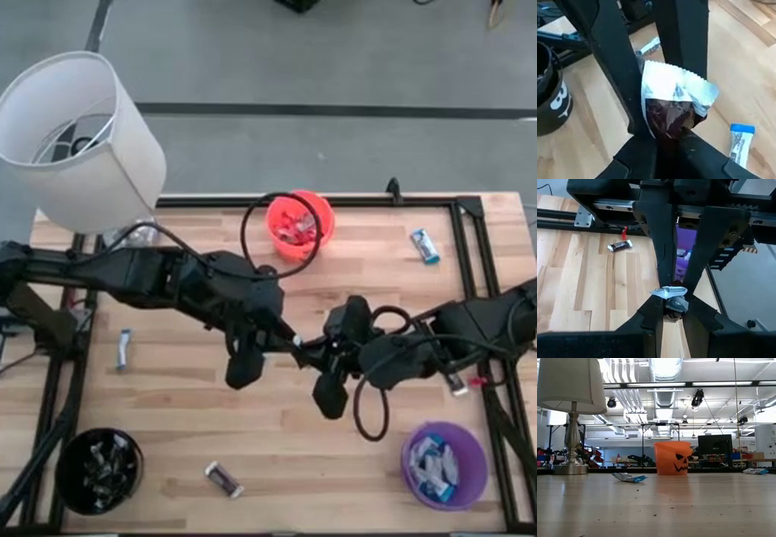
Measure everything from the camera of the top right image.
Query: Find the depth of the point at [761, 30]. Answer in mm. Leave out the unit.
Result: 543
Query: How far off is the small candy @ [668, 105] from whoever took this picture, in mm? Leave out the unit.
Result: 87
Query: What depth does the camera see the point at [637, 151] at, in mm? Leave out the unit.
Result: 80
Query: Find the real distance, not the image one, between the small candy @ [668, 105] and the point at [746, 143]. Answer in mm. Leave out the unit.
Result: 346
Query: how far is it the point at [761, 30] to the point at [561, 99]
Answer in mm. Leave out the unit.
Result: 385
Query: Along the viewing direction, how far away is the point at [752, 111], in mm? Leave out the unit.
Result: 446
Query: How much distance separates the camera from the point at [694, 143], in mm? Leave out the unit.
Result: 85
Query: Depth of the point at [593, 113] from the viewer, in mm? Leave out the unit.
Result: 518
